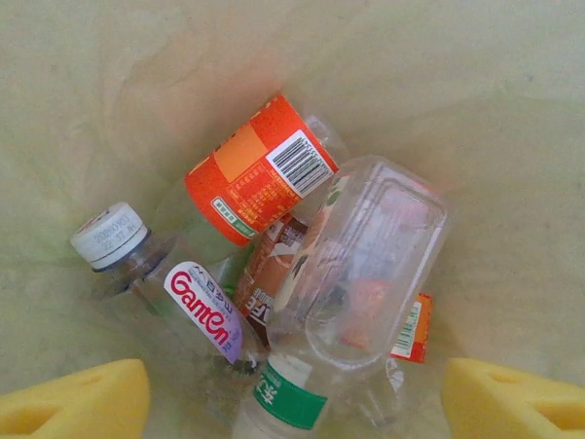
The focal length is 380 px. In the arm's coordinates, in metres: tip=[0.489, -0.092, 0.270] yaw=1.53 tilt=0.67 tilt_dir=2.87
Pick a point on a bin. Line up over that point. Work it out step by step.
Bin: at (112, 94)
Where the gripper would land: (253, 341)
Offset right in the picture ≈ -0.065 m
Offset up in the picture ≈ 0.103 m
Picture right, in the arm's axes = (cos(yaw), sin(yaw)) = (cos(1.53), sin(1.53)) = (0.041, 0.999)
Picture up, in the arm's axes = (-sin(yaw), cos(yaw)) = (-0.999, 0.041)
Move = offset right × picture right + offset up × picture up = -0.065 × (0.041, 0.999) + 0.103 × (-0.999, 0.041) = (-0.106, -0.061) m
Target = tip + move = (0.489, -0.092) + (-0.106, -0.061) = (0.383, -0.153) m
Distance to move = √((-0.106)² + (-0.061)²) = 0.122 m
Lined up before the move (within 0.02 m)? 0.122 ≥ 0.02, so no
